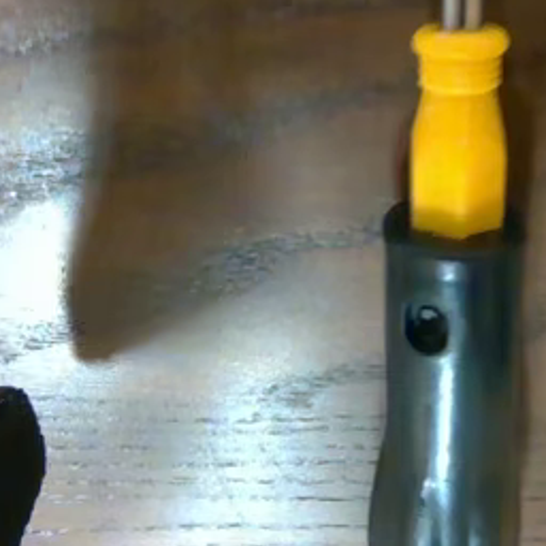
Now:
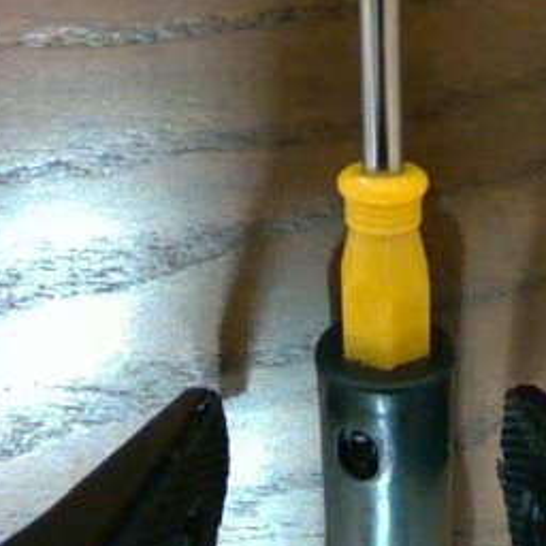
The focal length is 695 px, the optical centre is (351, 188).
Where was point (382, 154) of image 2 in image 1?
[461, 12]
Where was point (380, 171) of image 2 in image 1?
[458, 29]
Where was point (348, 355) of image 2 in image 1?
[417, 226]
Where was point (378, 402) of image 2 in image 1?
[450, 270]
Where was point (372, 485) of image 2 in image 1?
[439, 360]
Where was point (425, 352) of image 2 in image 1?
[498, 224]
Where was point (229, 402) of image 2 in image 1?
[287, 289]
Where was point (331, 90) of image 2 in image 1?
out of view
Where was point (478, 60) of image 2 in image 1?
out of view
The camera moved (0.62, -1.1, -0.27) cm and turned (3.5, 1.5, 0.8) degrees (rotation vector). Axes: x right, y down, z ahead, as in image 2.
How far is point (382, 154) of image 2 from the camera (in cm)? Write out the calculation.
Match in image 1: (461, 12)
Lens distortion: small
Without the rotation = (461, 12) rotated by (-3.5, -1.5, -0.8) degrees = (439, 56)
Shift in y = 56 - 154 = -98 px
Pixels from centre = 56 - 188 = -132 px
Depth = (focal length × move down - pixels from centre × move ahead) / shift = (695 × (-1.1) - (-132) × (-0.27)) / (-98) = (-764.5 - 35.64) / (-98) = -800.14 / (-98) = 8.2 cm
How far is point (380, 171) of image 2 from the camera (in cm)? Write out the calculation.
Match in image 1: (458, 29)
Lens distortion: small
Without the rotation = (458, 29) rotated by (-3.5, -1.5, -0.8) degrees = (436, 72)
Shift in y = 72 - 171 = -99 px
Pixels from centre = 72 - 188 = -116 px
Depth = (focal length × move down - pixels from centre × move ahead) / shift = (695 × (-1.1) - (-116) × (-0.27)) / (-99) = (-764.5 - 31.32) / (-99) = -795.82 / (-99) = 8.0 cm
